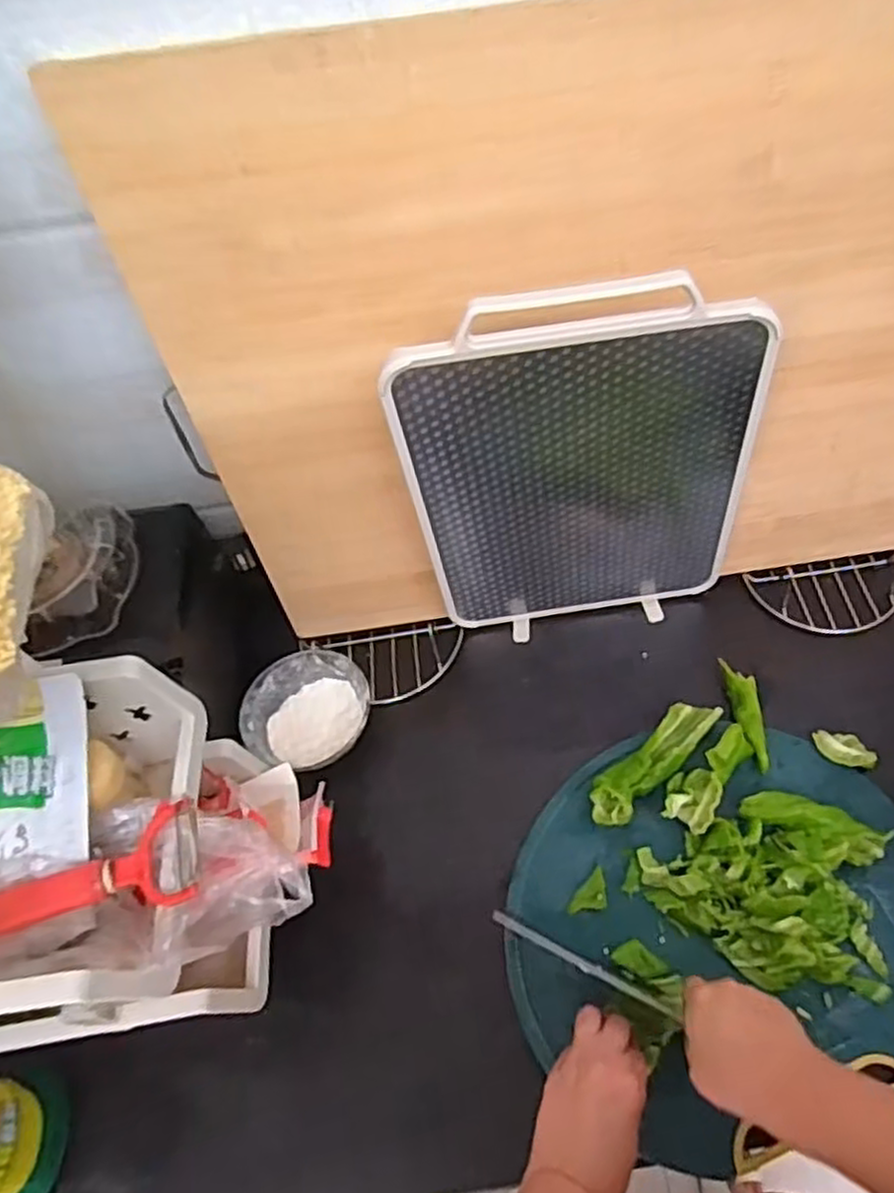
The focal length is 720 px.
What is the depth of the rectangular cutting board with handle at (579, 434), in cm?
62.6
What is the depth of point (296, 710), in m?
0.681
